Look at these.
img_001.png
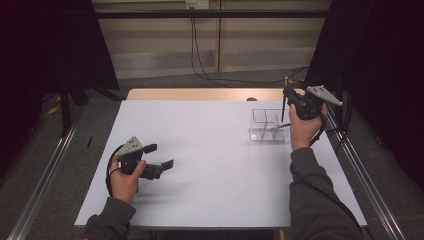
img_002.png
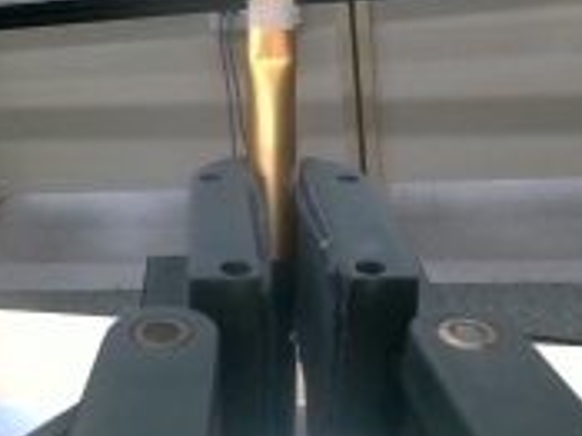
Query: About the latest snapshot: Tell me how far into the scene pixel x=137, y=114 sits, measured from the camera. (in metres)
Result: 1.49 metres
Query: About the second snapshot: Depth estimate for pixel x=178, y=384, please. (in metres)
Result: 0.06 metres
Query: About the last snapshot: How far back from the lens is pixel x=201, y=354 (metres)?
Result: 0.07 metres
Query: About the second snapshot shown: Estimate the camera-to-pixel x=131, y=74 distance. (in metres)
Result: 1.45 metres
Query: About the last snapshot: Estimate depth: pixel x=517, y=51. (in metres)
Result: 1.32 metres
